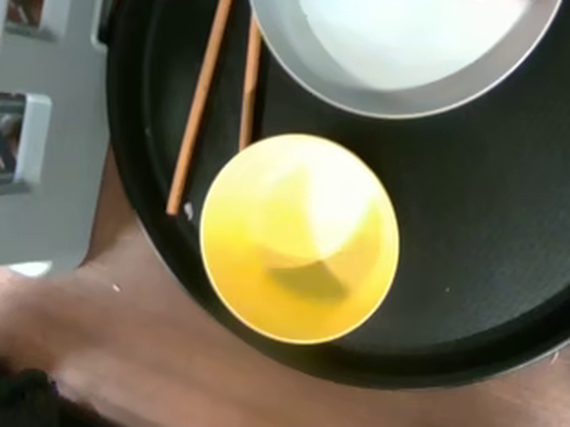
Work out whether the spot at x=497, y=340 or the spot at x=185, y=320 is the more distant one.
The spot at x=185, y=320

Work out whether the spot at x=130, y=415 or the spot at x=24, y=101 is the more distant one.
The spot at x=130, y=415

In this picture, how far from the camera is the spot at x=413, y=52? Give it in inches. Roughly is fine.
14 inches

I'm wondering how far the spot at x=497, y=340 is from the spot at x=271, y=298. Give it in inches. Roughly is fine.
6 inches

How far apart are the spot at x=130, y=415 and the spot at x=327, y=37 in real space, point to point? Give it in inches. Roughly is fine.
12 inches

